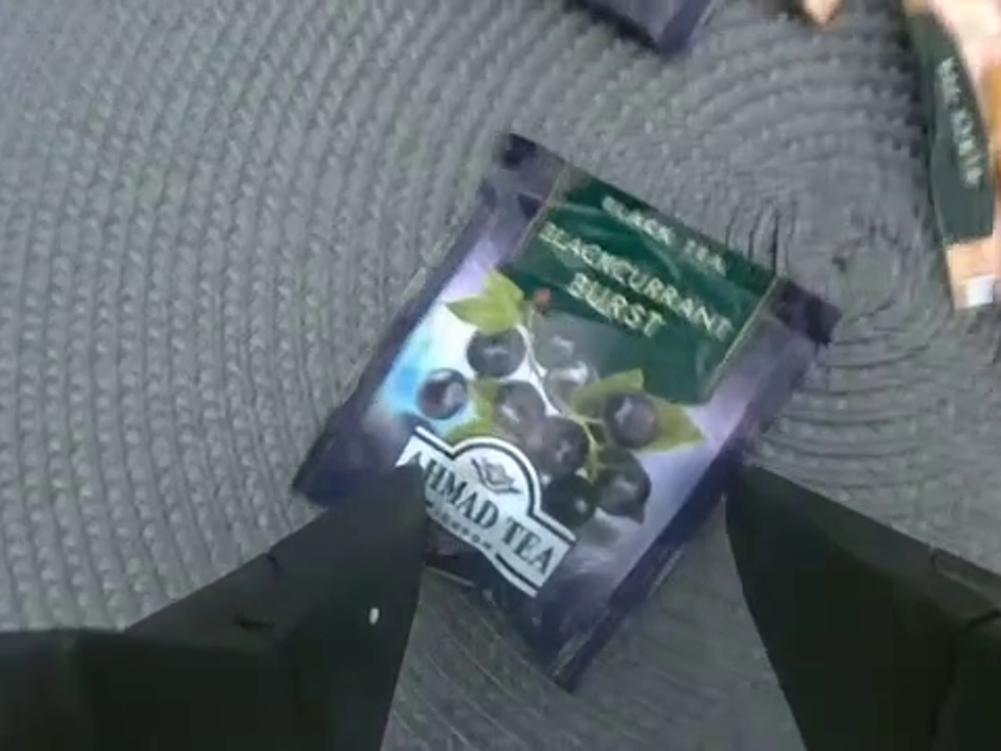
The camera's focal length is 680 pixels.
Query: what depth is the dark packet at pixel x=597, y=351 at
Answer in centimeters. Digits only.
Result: 10.9
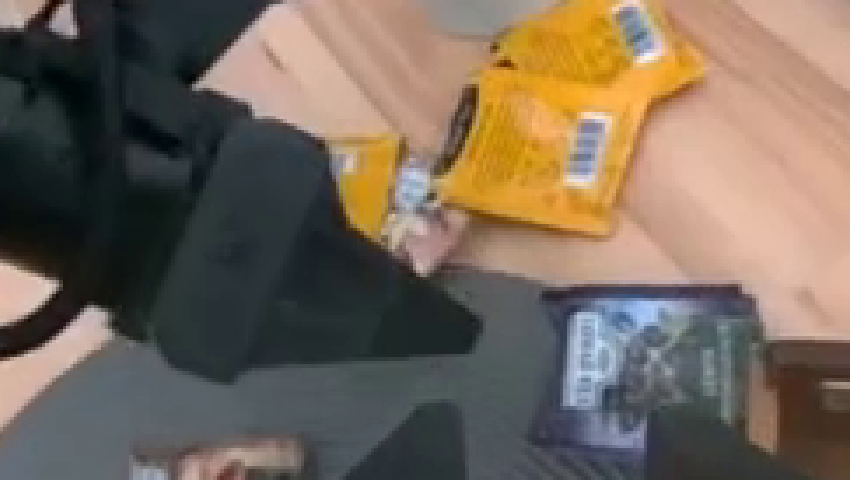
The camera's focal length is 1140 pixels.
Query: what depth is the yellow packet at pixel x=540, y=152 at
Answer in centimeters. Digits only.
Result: 43.6
